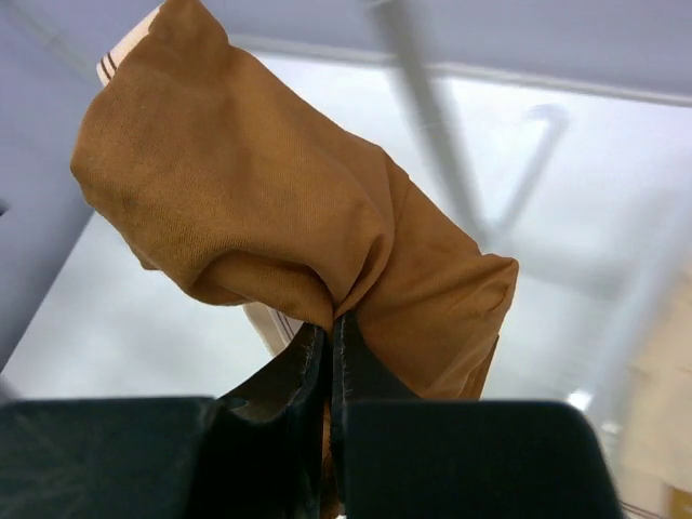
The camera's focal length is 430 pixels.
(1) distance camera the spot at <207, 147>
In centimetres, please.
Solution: 12.2 cm from the camera.
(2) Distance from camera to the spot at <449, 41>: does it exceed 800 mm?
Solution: no
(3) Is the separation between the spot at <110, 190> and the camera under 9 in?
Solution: yes
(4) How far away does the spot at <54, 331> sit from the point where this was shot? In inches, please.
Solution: I'd say 28.0 in.
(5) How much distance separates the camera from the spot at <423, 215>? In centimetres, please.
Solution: The depth is 15.6 cm.
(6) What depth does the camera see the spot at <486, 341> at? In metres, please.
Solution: Estimated at 0.151 m.
